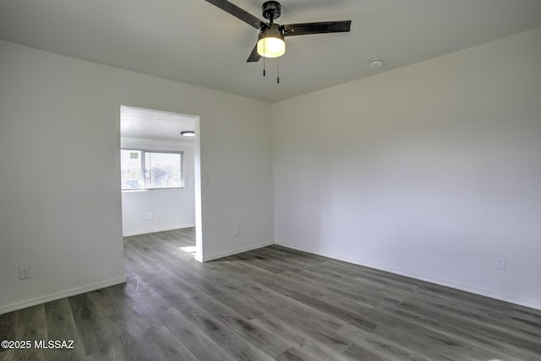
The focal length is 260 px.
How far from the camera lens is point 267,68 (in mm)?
3143

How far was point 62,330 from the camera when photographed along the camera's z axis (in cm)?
220

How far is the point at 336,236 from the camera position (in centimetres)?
393

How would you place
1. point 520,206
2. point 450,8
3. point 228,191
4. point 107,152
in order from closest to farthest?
1. point 450,8
2. point 520,206
3. point 107,152
4. point 228,191

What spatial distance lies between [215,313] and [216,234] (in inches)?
65.3

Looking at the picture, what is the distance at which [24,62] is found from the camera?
2.58 m

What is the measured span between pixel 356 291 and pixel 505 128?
2194mm

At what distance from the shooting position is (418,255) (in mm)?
3143

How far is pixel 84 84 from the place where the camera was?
290 cm

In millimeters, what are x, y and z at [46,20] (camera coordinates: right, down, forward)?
(-1822, -1297, 2150)

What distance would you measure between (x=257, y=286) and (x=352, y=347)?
1.32 meters

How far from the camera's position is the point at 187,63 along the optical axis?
9.83ft

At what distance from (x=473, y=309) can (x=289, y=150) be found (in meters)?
3.14

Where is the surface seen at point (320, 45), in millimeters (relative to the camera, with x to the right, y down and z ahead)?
(493, -1326, 2598)

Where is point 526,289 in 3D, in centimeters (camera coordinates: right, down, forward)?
(240, 102, 248)

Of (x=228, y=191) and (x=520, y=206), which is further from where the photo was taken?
(x=228, y=191)

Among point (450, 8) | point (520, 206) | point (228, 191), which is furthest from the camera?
point (228, 191)

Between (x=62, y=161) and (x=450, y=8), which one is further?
(x=62, y=161)

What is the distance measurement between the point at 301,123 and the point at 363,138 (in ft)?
3.72

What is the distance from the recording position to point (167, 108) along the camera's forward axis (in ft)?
11.5

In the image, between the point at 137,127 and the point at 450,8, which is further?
the point at 137,127

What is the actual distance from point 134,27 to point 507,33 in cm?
337

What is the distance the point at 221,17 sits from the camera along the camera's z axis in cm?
212
